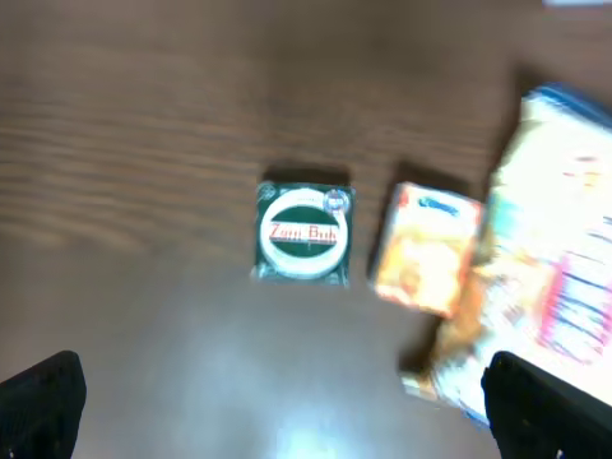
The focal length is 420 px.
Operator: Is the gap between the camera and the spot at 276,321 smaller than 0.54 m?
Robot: yes
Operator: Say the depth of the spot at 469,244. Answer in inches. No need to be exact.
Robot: 10 in
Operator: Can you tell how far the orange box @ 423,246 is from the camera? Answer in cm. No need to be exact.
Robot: 26 cm
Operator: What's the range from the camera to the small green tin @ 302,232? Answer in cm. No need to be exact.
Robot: 27 cm
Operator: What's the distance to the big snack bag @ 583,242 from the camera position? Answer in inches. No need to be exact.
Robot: 10 in
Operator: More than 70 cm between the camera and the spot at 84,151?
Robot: no
